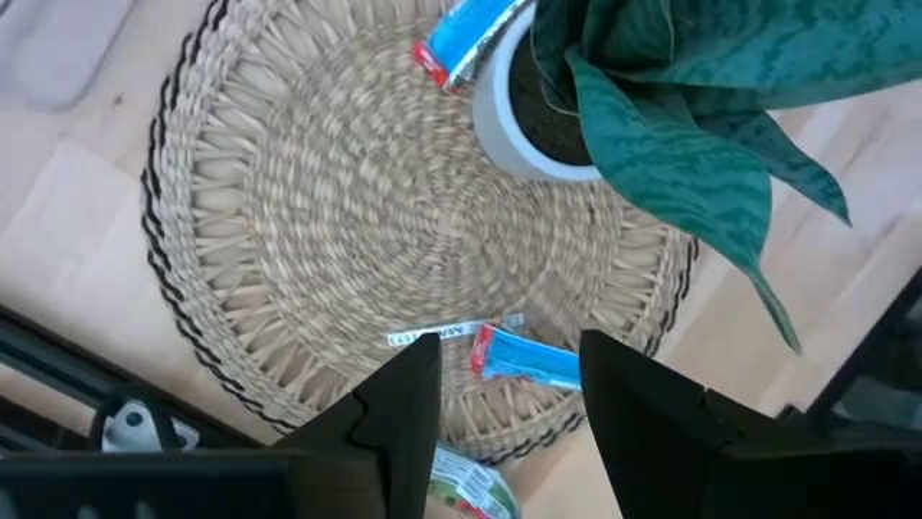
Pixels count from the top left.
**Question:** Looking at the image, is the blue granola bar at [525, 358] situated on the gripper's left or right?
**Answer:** Right.

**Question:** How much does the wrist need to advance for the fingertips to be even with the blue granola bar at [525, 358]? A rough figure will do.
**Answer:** 174 millimeters.

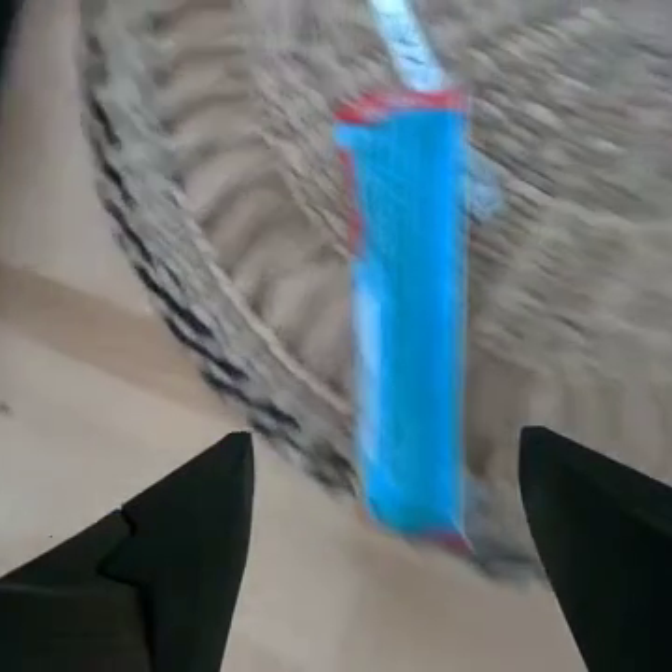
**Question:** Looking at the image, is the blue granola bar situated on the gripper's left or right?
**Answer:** Right.

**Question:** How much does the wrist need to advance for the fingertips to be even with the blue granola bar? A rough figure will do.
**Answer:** 64 millimeters.

